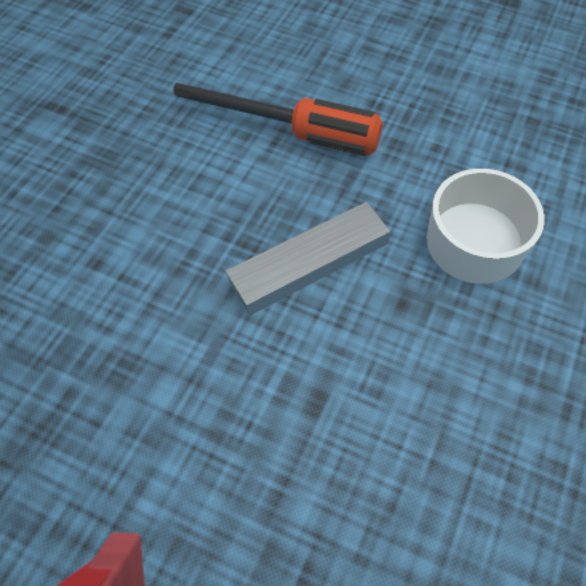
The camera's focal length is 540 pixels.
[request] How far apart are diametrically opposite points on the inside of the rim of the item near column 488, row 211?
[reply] Approximately 1.9 inches.
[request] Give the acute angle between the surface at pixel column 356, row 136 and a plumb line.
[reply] Approximately 23 deg.
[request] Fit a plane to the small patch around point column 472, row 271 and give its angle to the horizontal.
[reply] Approximately 87 deg.
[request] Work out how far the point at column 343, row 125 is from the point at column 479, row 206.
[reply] Approximately 3.3 inches.
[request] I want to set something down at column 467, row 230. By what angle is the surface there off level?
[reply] Approximately 0 deg.
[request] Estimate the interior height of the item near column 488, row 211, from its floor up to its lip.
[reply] Approximately 0.9 inches.
